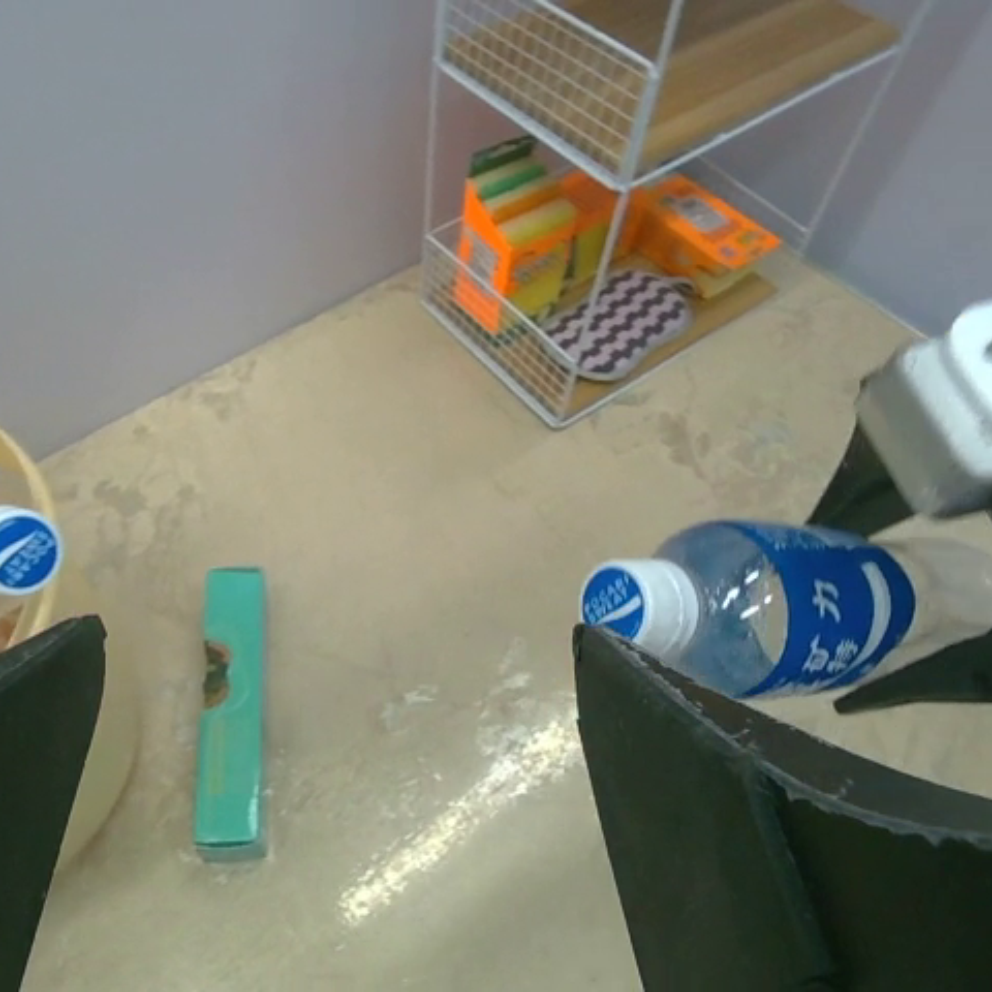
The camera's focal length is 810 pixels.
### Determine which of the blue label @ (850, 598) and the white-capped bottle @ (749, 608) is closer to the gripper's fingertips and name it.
the white-capped bottle

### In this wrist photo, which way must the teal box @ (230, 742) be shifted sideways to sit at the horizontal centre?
right

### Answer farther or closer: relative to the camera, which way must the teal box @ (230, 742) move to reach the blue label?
closer

